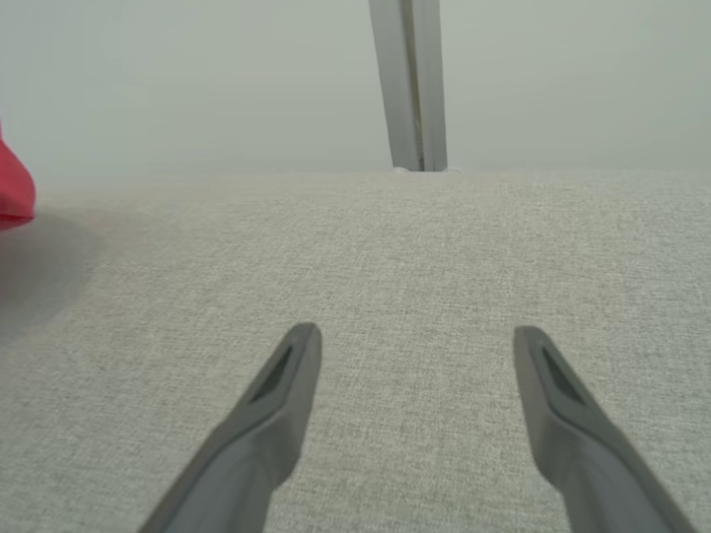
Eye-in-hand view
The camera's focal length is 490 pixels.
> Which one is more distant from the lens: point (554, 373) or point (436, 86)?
Point (436, 86).
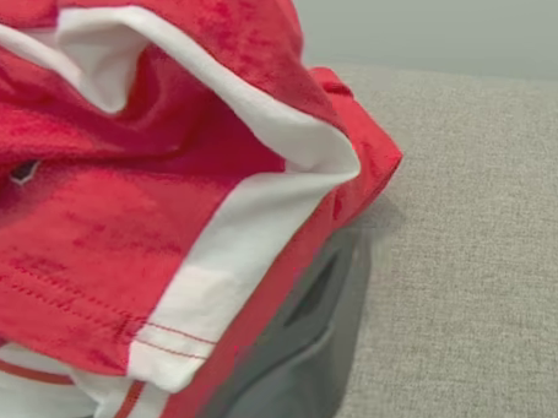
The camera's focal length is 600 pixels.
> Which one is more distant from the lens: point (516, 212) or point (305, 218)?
Point (516, 212).
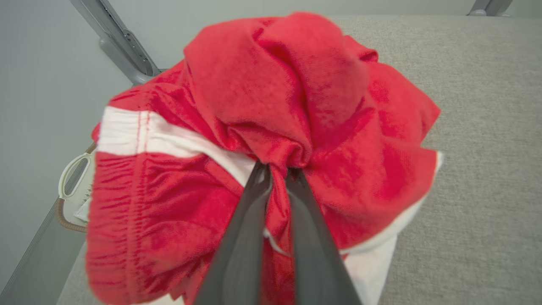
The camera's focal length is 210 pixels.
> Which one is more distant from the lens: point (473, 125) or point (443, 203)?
Point (473, 125).
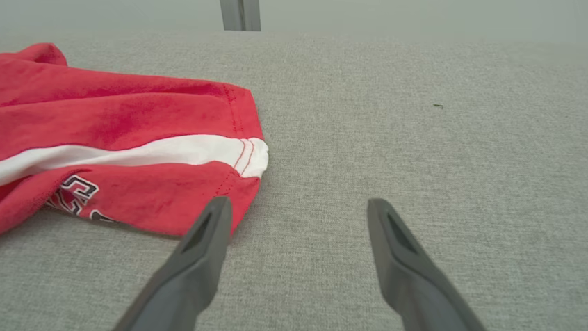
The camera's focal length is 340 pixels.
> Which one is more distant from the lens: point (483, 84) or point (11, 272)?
Point (483, 84).
